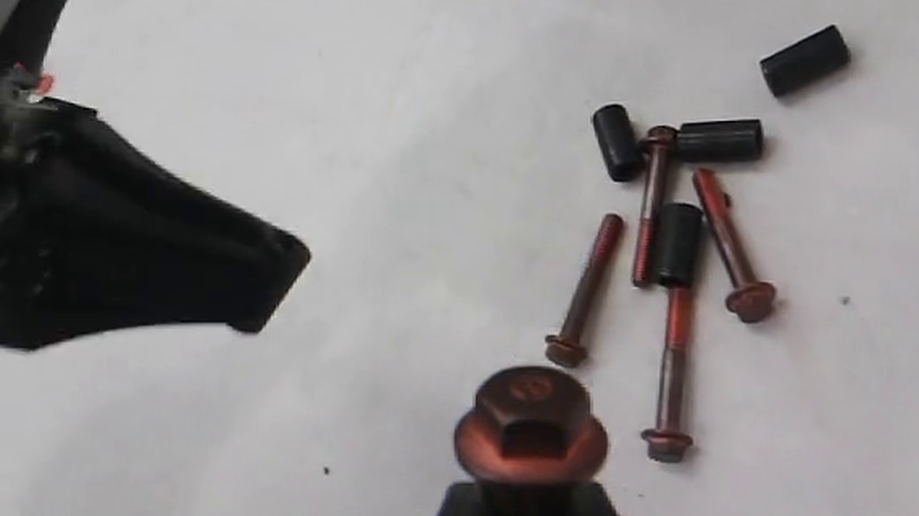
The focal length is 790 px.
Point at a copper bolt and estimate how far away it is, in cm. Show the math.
Location: (661, 139)
Edge pixels: (634, 285), (661, 126)
Span in pixels = √((661 - 634)² + (285 - 126)²) = 161 px
True span ≈ 7.2 cm
Depth = focal length × true span / span in pixels = 790 × 7.2 / 161 = 35.3 cm
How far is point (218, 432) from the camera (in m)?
0.437
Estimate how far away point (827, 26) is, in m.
0.329
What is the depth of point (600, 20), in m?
0.405
